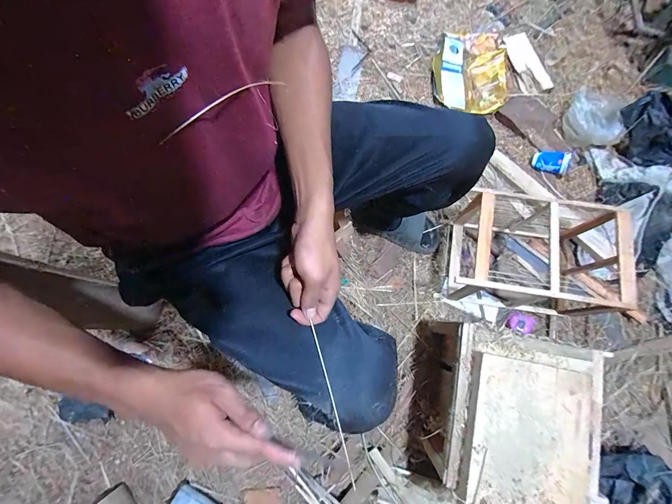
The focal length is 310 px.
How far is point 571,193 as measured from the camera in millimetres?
869

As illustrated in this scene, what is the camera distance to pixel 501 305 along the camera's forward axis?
0.845 m

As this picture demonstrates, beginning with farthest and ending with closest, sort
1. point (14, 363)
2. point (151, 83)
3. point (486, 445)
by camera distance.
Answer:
point (486, 445) > point (14, 363) > point (151, 83)

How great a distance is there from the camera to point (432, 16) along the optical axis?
103.2cm

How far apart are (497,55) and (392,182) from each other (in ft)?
2.494

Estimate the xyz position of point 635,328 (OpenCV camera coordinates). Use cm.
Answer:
(78.9, 20.2, 82.9)

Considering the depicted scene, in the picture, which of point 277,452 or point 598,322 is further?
point 598,322

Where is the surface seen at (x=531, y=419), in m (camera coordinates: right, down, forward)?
(0.338, 0.290, 0.543)

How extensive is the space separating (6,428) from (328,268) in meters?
1.030

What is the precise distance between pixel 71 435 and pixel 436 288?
1019 millimetres

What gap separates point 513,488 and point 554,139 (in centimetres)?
91.0

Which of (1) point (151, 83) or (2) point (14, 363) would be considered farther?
(2) point (14, 363)

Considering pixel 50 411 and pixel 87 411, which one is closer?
pixel 87 411

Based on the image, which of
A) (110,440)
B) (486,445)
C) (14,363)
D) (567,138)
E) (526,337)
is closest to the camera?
(14,363)

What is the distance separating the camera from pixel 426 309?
0.834 m

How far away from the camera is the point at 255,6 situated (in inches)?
8.58

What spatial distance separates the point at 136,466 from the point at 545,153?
1.366 metres

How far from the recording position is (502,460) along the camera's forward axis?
1.755ft

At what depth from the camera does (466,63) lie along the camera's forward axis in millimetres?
1005

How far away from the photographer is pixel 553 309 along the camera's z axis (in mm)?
814

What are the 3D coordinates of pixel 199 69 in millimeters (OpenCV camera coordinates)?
(-93, -124, 214)

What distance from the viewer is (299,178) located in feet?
1.210

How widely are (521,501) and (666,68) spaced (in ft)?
3.739
